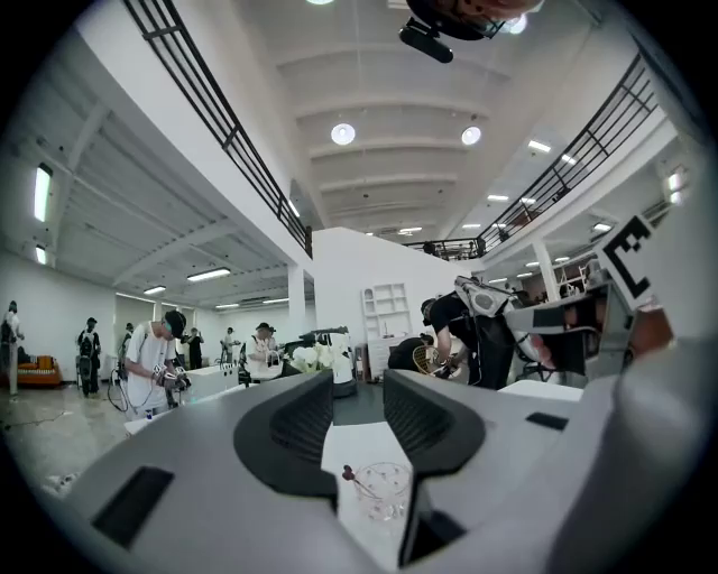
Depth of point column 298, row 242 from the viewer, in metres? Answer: Approximately 4.092m.
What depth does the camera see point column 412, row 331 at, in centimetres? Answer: Its depth is about 377.3cm.
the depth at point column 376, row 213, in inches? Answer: That's 326.4in.
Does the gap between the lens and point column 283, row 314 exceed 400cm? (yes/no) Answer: Yes
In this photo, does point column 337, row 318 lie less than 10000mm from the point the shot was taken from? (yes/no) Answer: Yes
